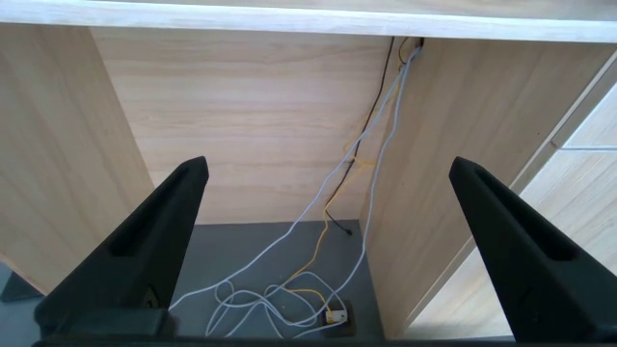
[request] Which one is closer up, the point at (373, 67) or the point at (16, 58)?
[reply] the point at (16, 58)
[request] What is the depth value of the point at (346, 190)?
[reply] Approximately 1.158 m.
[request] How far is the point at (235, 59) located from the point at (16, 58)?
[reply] Close to 0.409 m.
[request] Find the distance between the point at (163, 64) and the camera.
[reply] Estimated at 0.775 m.
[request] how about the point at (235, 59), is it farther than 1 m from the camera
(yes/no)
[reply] No.
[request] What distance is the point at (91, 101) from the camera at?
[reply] The depth is 0.711 m.
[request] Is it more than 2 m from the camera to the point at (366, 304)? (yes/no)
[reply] No.
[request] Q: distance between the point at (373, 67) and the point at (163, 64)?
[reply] roughly 0.523 m
